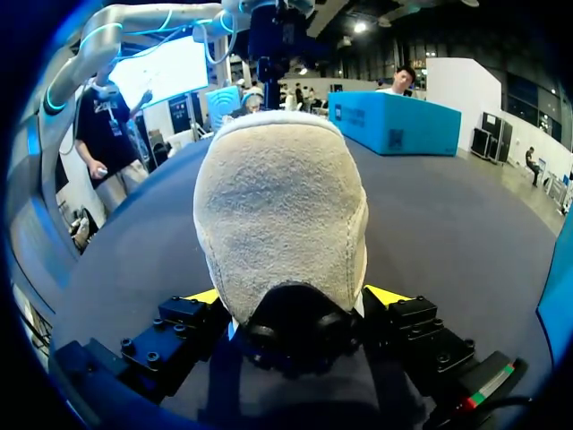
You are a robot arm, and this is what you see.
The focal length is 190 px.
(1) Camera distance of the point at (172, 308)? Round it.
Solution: 0.06 m
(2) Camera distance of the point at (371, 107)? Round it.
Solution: 0.35 m
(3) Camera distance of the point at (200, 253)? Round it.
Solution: 0.17 m
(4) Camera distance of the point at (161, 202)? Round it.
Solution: 0.28 m
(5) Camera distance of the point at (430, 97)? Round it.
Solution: 4.00 m
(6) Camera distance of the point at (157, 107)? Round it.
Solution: 2.82 m
